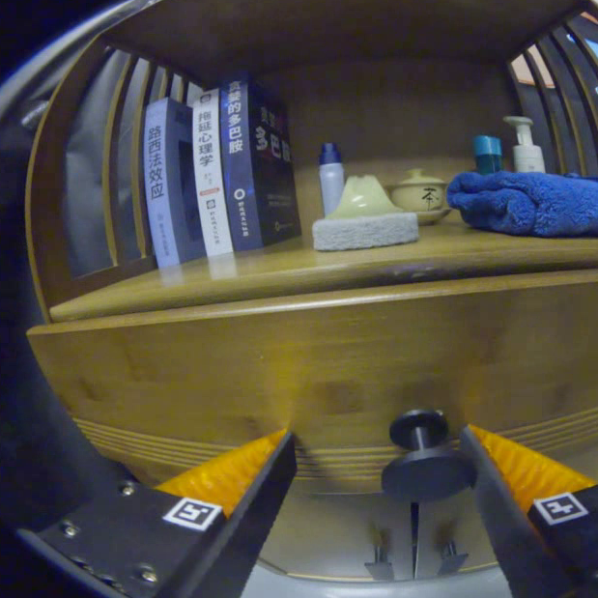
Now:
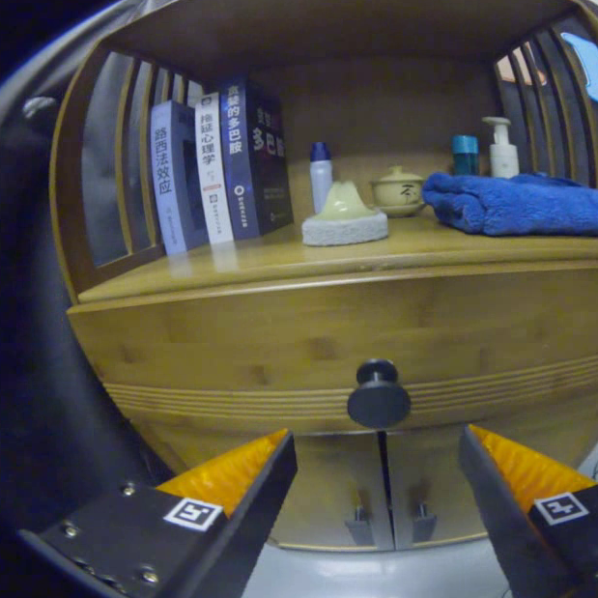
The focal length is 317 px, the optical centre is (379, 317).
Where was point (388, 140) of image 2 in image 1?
[403, 144]
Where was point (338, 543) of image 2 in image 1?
[353, 575]
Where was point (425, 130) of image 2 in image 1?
[442, 133]
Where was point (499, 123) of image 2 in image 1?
[522, 122]
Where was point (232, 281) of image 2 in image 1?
[218, 294]
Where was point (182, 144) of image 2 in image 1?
[177, 145]
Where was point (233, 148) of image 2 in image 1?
[233, 147]
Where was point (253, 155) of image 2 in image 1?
[256, 154]
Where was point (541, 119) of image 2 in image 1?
[566, 118]
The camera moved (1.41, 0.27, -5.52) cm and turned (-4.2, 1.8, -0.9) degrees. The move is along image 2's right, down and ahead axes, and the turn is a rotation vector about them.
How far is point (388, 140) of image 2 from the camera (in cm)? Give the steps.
In image 1: (403, 144)
Lens distortion: too large to triangulate
Depth ≈ 45.7 cm
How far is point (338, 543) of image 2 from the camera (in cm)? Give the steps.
In image 1: (353, 575)
Lens distortion: too large to triangulate
Depth ≈ 41.4 cm
